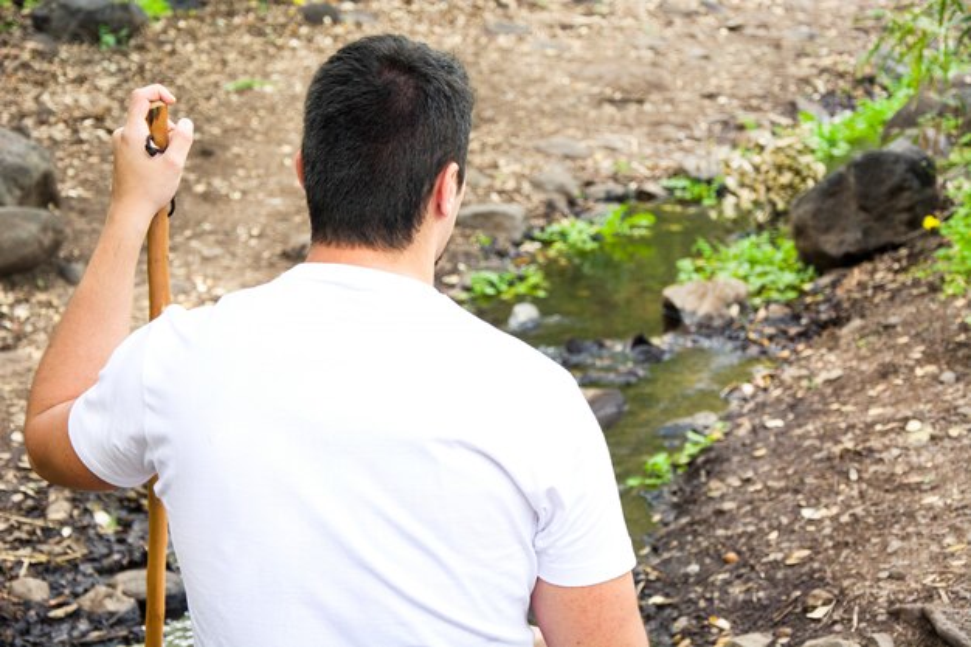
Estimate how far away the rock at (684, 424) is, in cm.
629.1
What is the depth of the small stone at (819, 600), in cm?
436.7
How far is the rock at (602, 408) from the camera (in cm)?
647.7
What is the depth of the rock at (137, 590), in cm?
490.2
